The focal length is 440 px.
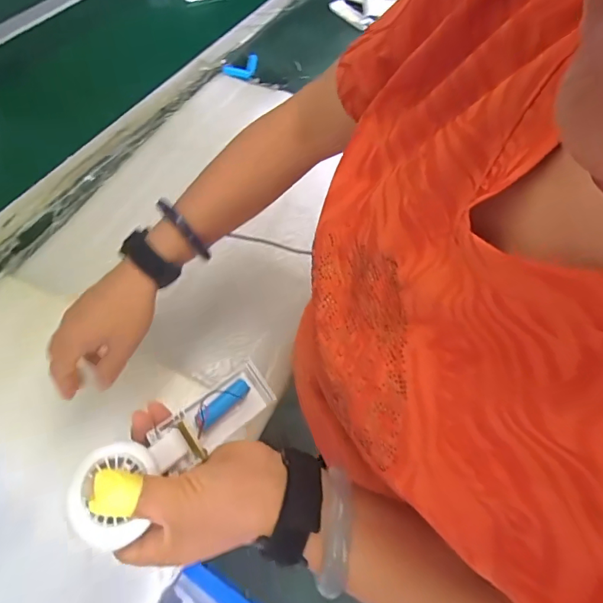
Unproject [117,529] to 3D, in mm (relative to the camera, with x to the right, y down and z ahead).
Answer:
(-112, 131, 278)

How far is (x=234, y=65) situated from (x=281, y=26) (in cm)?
18.5

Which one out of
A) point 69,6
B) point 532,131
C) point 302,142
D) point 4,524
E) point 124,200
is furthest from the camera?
point 69,6

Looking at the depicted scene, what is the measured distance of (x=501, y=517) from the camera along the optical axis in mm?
226

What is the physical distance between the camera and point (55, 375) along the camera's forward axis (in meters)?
0.379

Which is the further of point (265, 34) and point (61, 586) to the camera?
point (265, 34)

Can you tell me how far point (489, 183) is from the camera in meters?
0.224

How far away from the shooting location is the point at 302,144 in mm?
376

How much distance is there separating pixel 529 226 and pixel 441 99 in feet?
0.301

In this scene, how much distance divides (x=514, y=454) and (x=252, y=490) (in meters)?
0.161

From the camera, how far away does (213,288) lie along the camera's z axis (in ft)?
1.809

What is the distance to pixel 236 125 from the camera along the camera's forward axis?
671 millimetres

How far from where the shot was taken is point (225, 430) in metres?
0.370

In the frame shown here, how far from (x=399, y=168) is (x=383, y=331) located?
0.104 m

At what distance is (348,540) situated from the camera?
1.014ft

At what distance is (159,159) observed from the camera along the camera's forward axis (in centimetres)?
62.5

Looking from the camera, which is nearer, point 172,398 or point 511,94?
point 511,94

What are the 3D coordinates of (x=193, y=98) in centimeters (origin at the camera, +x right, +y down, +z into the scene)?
(-18.9, -35.2, 68.5)

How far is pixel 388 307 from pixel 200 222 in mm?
187

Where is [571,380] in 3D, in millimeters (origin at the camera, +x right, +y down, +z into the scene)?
(103, 27, 193)

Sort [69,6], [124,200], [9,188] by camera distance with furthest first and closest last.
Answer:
[9,188], [69,6], [124,200]

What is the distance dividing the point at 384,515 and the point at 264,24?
0.866m

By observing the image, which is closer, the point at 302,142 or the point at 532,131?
the point at 532,131
